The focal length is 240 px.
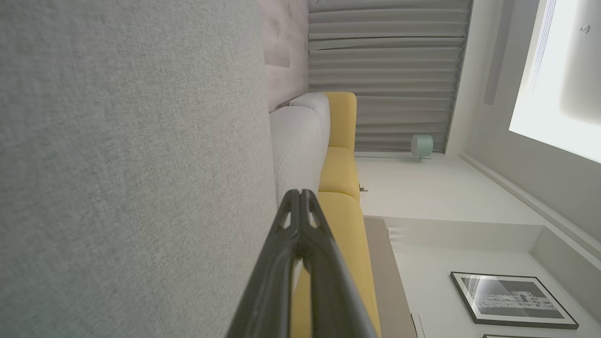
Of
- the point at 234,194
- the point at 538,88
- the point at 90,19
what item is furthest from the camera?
the point at 538,88

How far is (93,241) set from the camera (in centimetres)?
10.8

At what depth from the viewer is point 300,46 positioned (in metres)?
2.781

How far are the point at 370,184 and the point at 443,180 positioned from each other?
85.3cm

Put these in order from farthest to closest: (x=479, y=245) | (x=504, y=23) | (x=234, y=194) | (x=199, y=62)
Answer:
(x=504, y=23) → (x=479, y=245) → (x=234, y=194) → (x=199, y=62)

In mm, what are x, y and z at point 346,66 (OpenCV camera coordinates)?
(638, -1435, 3430)

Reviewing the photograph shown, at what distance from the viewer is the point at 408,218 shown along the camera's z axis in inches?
77.82

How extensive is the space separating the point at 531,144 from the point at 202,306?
3220 millimetres

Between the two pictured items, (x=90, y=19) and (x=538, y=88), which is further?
(x=538, y=88)

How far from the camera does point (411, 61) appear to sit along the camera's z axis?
3287 millimetres

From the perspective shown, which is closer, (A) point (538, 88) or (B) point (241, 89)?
(B) point (241, 89)

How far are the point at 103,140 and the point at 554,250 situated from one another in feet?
8.585

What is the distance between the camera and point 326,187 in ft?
6.063

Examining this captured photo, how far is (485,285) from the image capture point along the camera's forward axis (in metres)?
1.577

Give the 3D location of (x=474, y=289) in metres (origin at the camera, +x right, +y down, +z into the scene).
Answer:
(1.170, 0.808, 1.547)

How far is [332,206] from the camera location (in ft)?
5.230

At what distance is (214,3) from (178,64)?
92 mm

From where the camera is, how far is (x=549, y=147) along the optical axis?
211.2 centimetres

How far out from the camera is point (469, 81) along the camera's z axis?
10.412ft

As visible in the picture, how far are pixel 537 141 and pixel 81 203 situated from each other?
10.562 ft

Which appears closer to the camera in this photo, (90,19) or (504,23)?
(90,19)

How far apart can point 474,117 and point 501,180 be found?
1.130m

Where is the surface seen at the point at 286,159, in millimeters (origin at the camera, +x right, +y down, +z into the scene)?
(-40, -26, 701)
